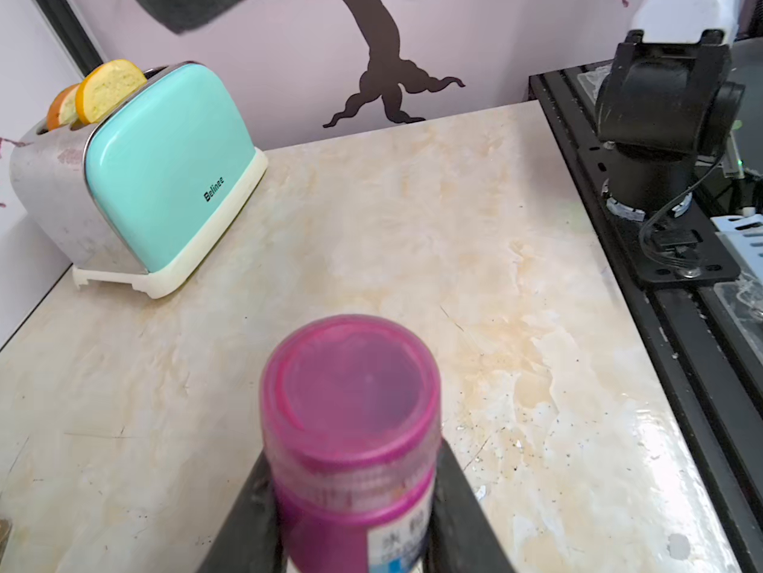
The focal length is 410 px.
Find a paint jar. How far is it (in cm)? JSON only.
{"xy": [349, 395], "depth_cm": 6.9}
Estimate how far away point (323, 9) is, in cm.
63.7
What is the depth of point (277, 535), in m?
0.08
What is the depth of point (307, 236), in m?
0.52
